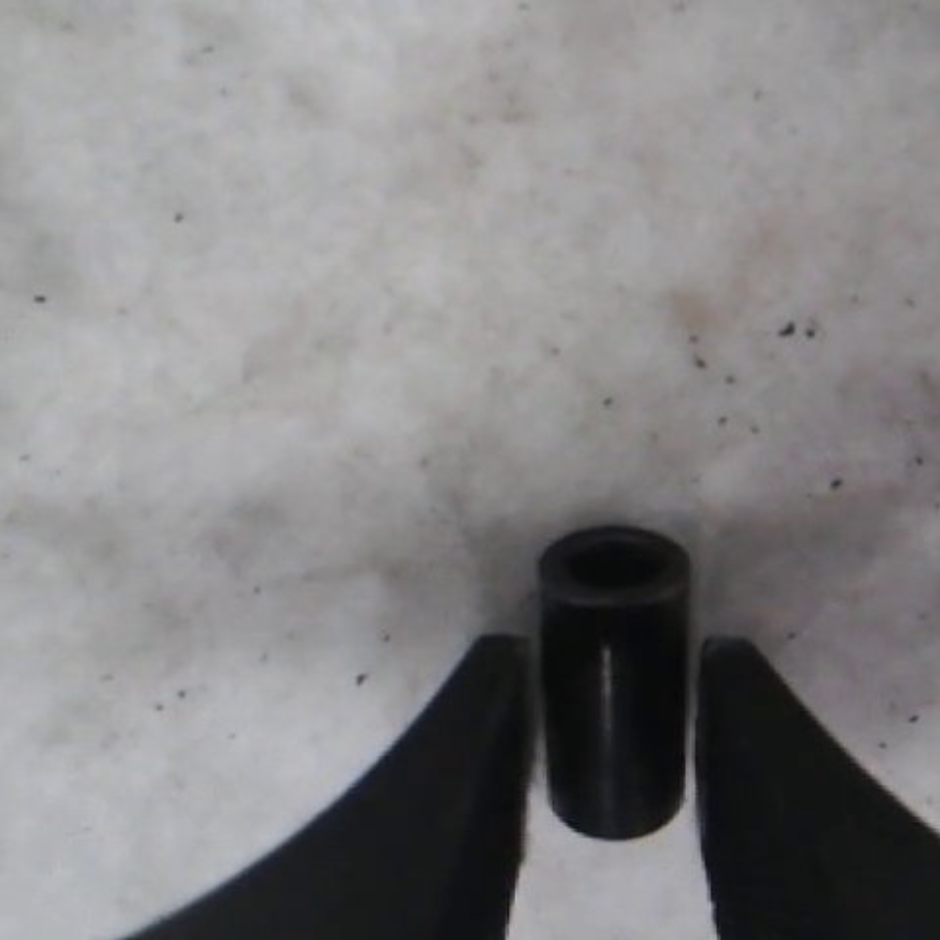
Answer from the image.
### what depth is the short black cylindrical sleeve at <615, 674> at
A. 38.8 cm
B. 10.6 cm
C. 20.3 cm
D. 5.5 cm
B

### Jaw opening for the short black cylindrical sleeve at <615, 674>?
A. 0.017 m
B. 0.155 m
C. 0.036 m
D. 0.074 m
A

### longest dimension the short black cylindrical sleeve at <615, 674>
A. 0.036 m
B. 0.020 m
A

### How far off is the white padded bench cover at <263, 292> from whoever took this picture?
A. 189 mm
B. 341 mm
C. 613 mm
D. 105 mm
D

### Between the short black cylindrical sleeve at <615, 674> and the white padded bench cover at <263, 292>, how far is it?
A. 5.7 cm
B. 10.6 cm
A

